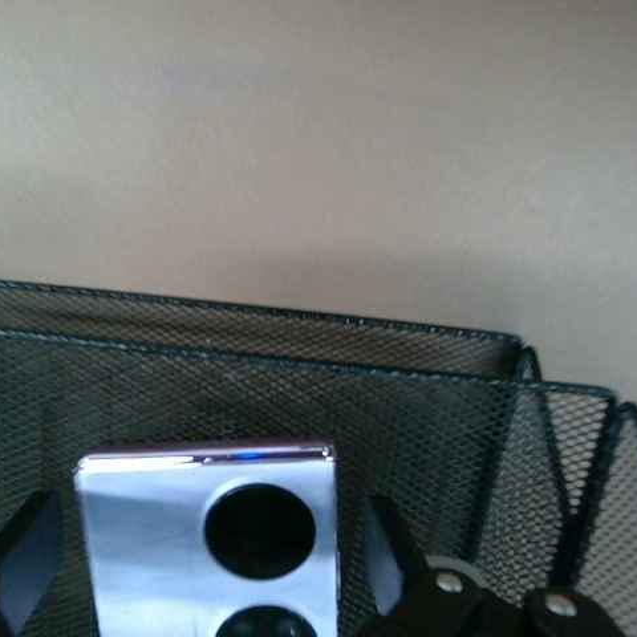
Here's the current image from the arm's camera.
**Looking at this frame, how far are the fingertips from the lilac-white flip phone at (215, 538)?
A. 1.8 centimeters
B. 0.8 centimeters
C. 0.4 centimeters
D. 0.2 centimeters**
A

